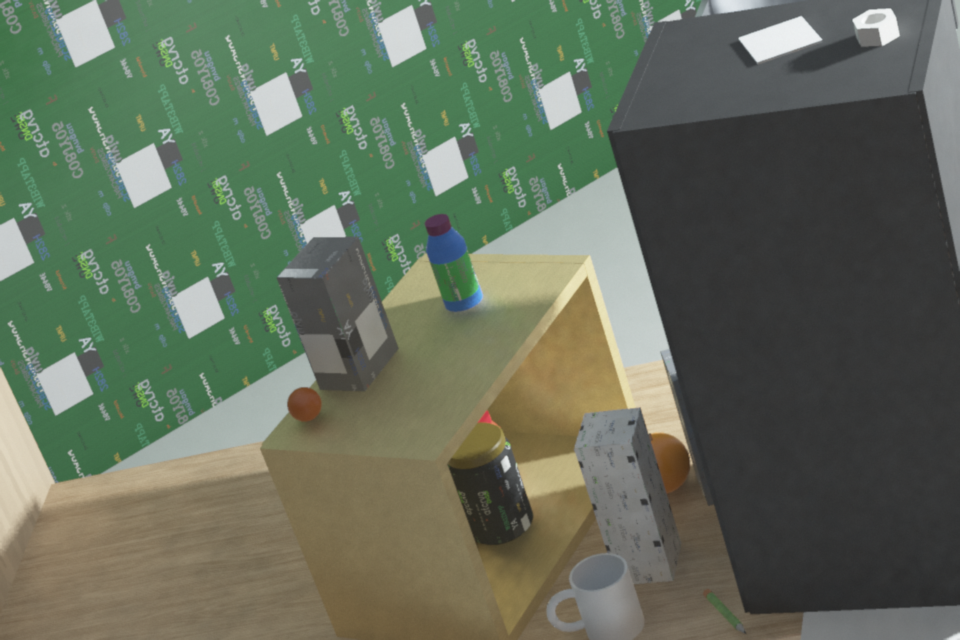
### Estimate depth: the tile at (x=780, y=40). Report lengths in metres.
2.22 meters

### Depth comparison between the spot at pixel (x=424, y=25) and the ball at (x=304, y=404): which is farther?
the spot at pixel (x=424, y=25)

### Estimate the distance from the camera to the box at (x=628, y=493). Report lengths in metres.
2.50 meters

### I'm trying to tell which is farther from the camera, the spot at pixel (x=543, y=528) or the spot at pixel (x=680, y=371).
the spot at pixel (x=543, y=528)

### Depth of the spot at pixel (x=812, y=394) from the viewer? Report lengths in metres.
2.27 meters

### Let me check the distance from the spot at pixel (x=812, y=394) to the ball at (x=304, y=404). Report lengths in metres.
0.59 meters

